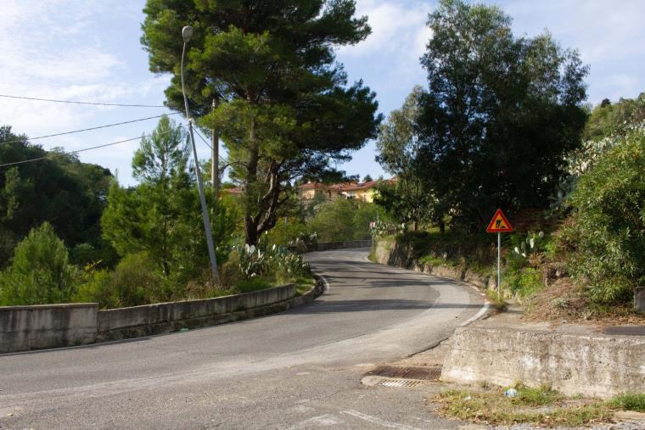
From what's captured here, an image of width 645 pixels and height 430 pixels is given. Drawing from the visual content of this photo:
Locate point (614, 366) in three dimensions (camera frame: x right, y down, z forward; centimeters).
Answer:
(319, 166, 609)

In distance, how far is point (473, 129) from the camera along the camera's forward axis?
93.3 feet

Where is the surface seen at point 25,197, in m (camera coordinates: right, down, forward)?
(-27.89, -1.68, 52.28)

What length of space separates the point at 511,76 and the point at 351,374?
75.6 feet

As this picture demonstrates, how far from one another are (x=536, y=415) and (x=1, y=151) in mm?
58038

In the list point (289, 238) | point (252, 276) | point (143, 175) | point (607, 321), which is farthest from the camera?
point (289, 238)

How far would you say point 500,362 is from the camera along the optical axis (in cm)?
704

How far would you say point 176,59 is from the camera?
987 inches

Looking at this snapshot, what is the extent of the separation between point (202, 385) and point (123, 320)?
238 inches

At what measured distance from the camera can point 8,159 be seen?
5328 cm

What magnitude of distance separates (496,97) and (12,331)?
23874mm

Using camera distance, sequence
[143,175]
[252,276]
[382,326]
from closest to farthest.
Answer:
[382,326] → [143,175] → [252,276]

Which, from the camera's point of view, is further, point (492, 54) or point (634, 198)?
point (492, 54)

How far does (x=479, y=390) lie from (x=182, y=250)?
12.2 metres

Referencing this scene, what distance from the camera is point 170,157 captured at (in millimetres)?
17641

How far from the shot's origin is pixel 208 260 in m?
17.7

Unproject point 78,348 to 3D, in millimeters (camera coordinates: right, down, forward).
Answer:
(-4992, 2726, 11375)

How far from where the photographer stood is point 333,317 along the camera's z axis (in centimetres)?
1520

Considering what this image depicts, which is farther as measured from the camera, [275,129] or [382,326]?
[275,129]

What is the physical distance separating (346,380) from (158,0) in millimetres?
22064

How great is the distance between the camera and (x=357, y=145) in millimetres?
27531

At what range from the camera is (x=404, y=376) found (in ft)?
26.7
